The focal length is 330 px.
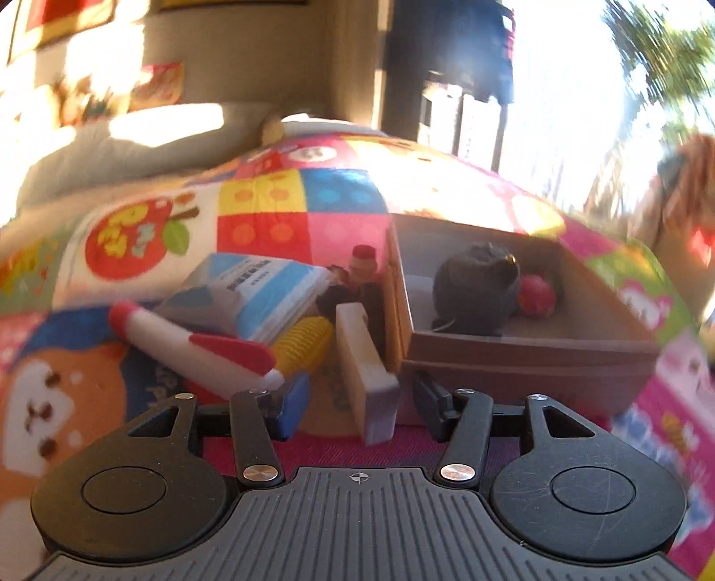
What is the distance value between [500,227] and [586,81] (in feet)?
7.52

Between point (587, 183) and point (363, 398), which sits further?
point (587, 183)

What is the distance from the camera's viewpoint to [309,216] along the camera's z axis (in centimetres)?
35.5

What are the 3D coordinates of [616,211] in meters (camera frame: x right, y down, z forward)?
(1.417, -0.458, 1.387)

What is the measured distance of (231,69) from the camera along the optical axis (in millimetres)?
1122

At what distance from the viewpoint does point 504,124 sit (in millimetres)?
2491

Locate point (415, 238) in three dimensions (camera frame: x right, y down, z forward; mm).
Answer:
(54, -53, 310)

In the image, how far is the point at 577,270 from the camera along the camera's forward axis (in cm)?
27.6

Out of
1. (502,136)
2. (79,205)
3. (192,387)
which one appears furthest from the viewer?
(502,136)

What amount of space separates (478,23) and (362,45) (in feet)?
3.63

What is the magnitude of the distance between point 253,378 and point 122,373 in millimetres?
118

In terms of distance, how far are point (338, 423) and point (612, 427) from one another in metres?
0.21

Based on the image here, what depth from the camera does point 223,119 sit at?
106.8cm

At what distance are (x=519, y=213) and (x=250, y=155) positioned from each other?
513 millimetres

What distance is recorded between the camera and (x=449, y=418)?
3.72 inches

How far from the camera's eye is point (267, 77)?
1.19m

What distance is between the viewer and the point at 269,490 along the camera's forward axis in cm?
5.5

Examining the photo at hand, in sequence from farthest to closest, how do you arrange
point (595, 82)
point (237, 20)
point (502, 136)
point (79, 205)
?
1. point (502, 136)
2. point (595, 82)
3. point (237, 20)
4. point (79, 205)

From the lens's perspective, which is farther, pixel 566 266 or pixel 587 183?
pixel 587 183

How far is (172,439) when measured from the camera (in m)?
0.07

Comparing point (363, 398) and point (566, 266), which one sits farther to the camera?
point (566, 266)

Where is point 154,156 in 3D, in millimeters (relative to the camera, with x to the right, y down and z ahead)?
(-768, -522, 1012)

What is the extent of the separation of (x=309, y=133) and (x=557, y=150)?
2.35 m
